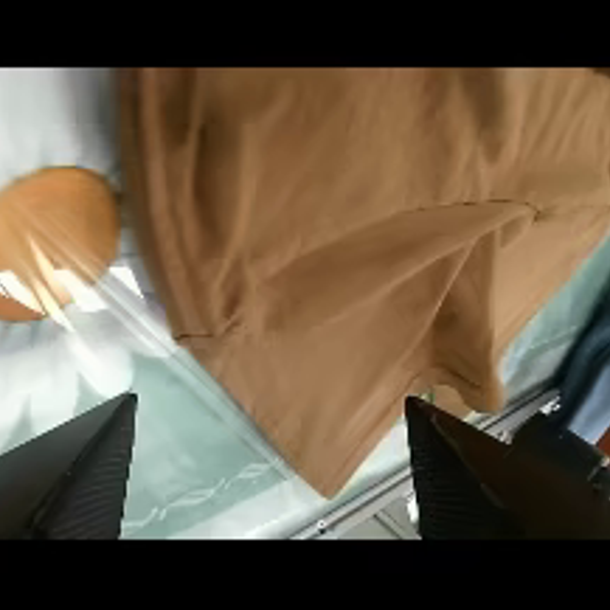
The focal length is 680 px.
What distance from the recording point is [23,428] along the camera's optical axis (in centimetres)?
17.7

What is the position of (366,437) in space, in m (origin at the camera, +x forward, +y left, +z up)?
(0.376, -0.034, -0.074)

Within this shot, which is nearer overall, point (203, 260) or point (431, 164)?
point (203, 260)

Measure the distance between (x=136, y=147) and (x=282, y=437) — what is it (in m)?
0.17

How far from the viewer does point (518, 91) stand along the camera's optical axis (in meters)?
0.28

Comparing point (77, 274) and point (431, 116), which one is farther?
point (431, 116)

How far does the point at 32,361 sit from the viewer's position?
16.7 centimetres

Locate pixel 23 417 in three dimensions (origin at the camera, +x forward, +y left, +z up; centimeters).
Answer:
(17.5, 7.4, -3.0)

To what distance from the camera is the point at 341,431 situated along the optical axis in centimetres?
34.3

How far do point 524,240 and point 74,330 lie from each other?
291 mm

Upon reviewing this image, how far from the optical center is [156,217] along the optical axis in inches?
6.81

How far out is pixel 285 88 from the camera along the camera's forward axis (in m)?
0.18

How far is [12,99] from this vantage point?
130mm

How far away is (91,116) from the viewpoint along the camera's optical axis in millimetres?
145

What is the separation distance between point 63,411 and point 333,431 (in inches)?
6.84

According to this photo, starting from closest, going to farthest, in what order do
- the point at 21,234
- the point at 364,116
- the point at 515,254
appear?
the point at 21,234 < the point at 364,116 < the point at 515,254

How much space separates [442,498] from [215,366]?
0.14 metres

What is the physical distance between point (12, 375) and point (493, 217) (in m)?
0.23

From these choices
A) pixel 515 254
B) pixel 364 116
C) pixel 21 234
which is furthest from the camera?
pixel 515 254

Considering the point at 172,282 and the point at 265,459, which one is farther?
the point at 265,459

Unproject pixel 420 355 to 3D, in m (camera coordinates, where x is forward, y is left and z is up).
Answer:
(0.377, -0.064, -0.028)

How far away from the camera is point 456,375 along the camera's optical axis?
0.39 meters

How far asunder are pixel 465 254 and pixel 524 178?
5.2cm
